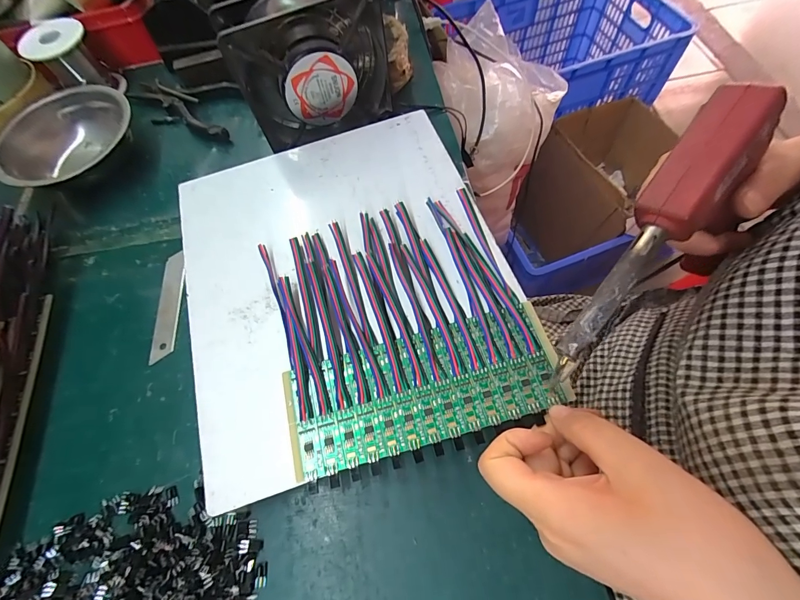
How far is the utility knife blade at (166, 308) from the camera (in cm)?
29.8
